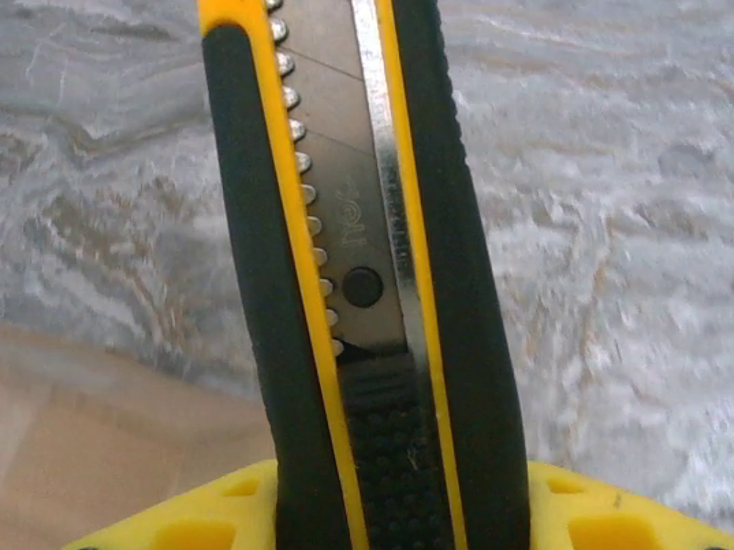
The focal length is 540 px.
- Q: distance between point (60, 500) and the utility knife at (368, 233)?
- 306 mm.
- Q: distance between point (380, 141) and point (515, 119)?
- 271 mm.
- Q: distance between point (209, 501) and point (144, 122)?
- 335 mm.
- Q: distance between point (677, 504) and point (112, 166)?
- 377 mm.
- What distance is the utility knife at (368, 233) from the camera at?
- 74 mm.
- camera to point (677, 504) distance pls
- 247 mm.
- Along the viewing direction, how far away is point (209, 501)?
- 76 mm.
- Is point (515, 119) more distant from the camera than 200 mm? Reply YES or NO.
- YES.
